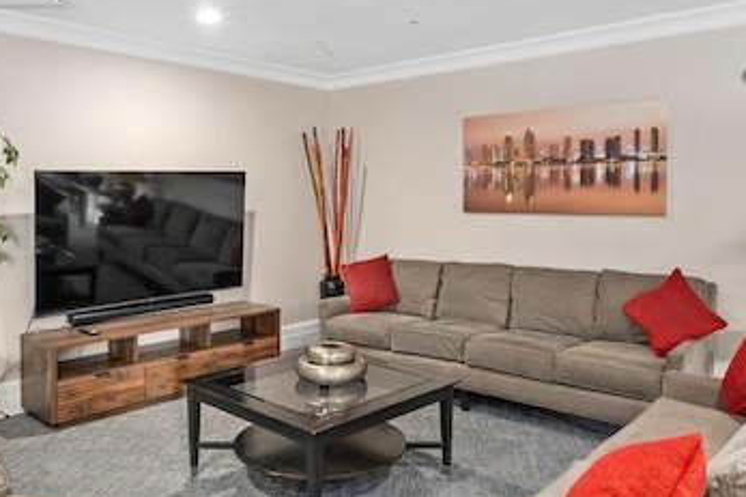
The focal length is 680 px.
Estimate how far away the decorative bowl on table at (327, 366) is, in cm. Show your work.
Edges: (294, 365), (368, 365)
Actual size: about 34.7 cm
Size in the image = 368 - 294 = 74 px
Distance = focal length * actual size / size in the image = 680 * 34.7 / 74 = 318.9 cm
